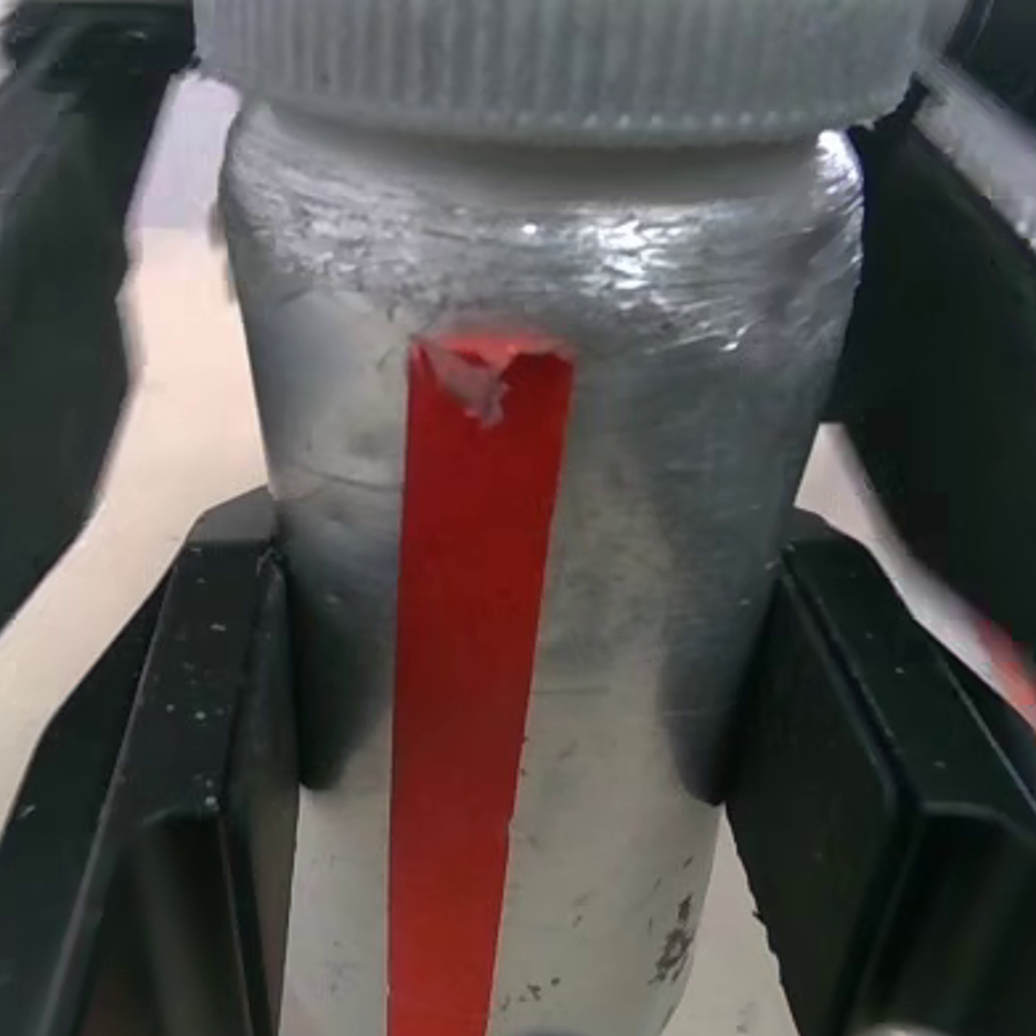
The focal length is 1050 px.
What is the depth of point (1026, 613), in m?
0.062
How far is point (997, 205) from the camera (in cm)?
6.5
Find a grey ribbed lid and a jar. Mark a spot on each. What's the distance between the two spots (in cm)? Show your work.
Grey ribbed lid: pixel (573, 17), depth ≈ 5.3 cm
Jar: pixel (533, 613), depth ≈ 6.6 cm
Gap across the image ≈ 3.2 cm
Depth gap = 6.6 − 5.3 = 1.3 cm
Straight-line distance = √(gap across the image² + depth gap²) = √(3.2² + 1.3²) = 3.5 cm
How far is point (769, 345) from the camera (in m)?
0.062
